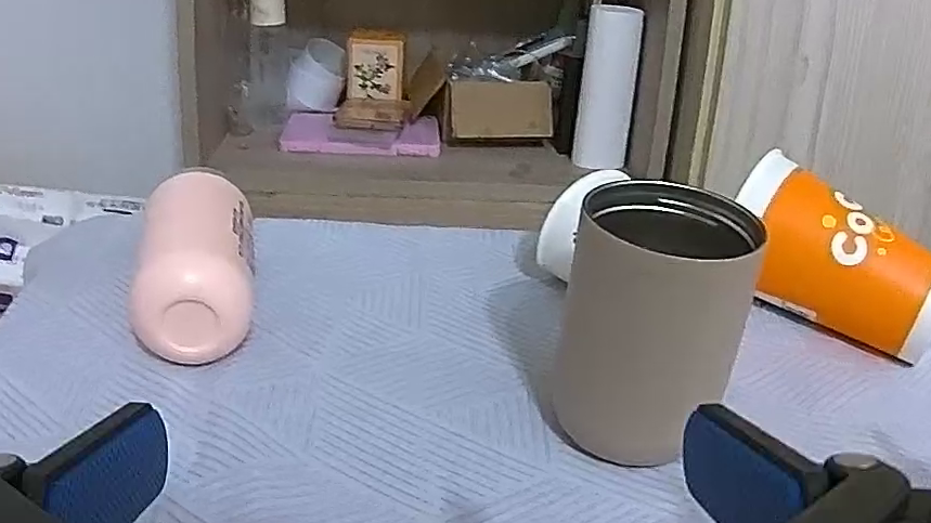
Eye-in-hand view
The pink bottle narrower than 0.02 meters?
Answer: No
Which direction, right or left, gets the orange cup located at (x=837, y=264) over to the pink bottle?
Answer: Left
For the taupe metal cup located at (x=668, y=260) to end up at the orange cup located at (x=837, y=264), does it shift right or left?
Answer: Right
